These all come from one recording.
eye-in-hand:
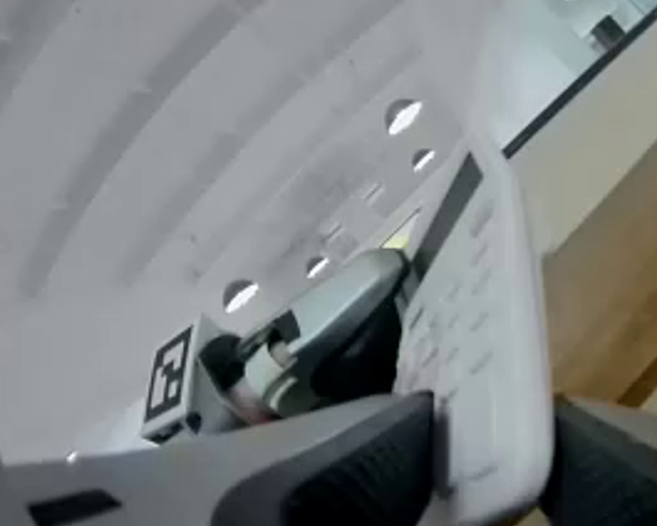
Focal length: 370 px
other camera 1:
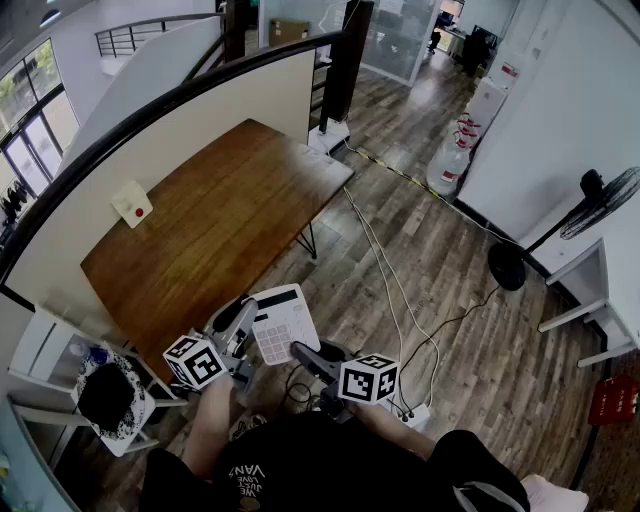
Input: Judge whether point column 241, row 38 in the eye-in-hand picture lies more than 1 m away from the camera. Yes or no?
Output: Yes.
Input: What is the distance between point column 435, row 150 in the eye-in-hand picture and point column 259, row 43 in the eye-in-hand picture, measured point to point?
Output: 3.9 m.
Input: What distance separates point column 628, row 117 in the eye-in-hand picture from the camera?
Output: 0.7 m.
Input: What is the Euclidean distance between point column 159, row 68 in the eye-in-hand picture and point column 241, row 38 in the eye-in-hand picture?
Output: 0.8 m.
